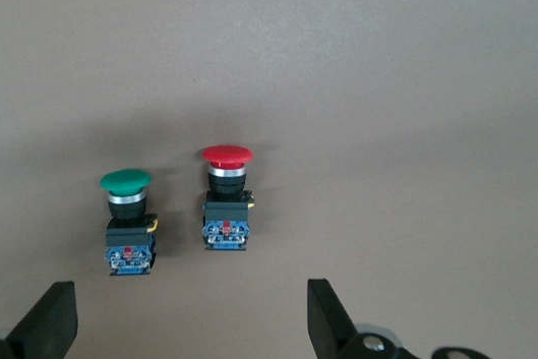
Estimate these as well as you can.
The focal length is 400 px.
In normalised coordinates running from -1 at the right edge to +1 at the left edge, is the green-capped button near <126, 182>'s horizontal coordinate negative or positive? positive
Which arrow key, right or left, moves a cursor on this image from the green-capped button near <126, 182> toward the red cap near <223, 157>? right
